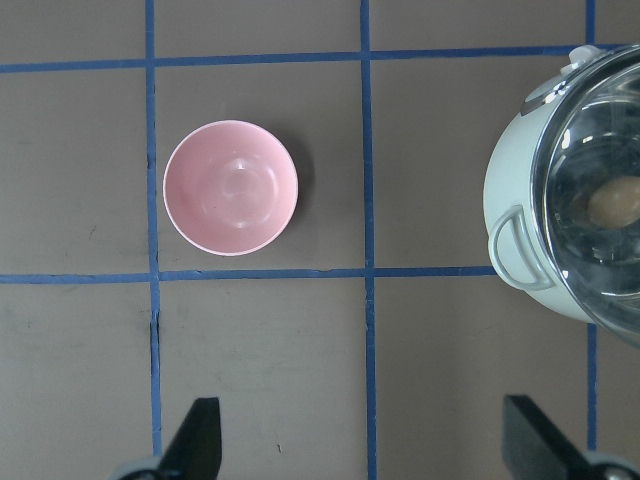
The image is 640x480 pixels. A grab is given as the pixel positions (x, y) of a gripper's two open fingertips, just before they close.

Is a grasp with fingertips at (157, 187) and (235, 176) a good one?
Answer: Yes

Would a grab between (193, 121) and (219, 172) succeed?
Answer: Yes

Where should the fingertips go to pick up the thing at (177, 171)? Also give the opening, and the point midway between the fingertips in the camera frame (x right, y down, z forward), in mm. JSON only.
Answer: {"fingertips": [[238, 202], [309, 194]], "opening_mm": 76, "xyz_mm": [-53, -43, 488]}

